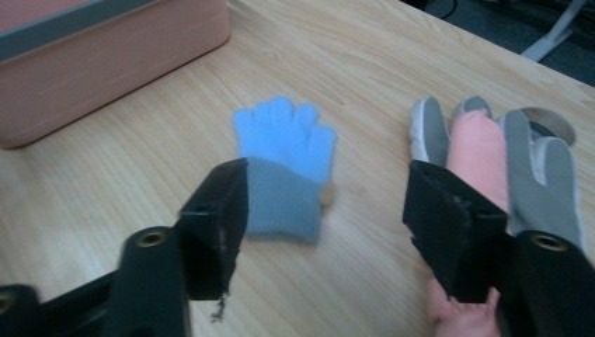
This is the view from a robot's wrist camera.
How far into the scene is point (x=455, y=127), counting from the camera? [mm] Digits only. 196
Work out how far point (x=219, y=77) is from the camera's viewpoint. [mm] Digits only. 307
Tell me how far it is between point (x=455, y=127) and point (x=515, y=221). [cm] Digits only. 6.6
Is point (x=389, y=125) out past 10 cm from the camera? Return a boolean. true
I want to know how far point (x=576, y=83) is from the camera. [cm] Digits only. 29.6
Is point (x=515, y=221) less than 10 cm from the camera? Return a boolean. false
